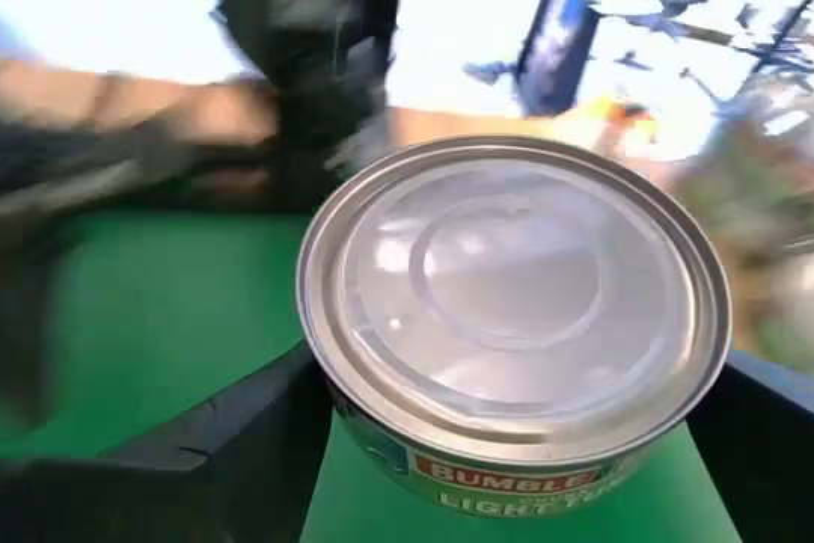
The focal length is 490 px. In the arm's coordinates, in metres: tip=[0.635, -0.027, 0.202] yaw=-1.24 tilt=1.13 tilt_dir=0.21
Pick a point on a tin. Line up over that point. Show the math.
Tin: pixel (513, 287)
Going straight down, the gripper lands at: (514, 354)
Gap right in the picture ≈ -0.007 m
Gap up in the picture ≈ 0.001 m
Picture right, in the arm's axes = (cos(yaw), sin(yaw)) = (cos(-1.24), sin(-1.24)) = (0.325, -0.946)
Picture up, in the arm's axes = (-sin(yaw), cos(yaw)) = (0.946, 0.325)
Move = gap right × picture right + gap up × picture up = -0.007 × (0.325, -0.946) + 0.001 × (0.946, 0.325) = (-0.001, 0.007) m
Goal = tip + move = (0.635, -0.027) + (-0.001, 0.007) = (0.634, -0.020) m
Length of the move = √((-0.001)² + 0.007²) = 0.007 m
Lined up before the move (within 0.02 m)? 0.007 < 0.02, so yes
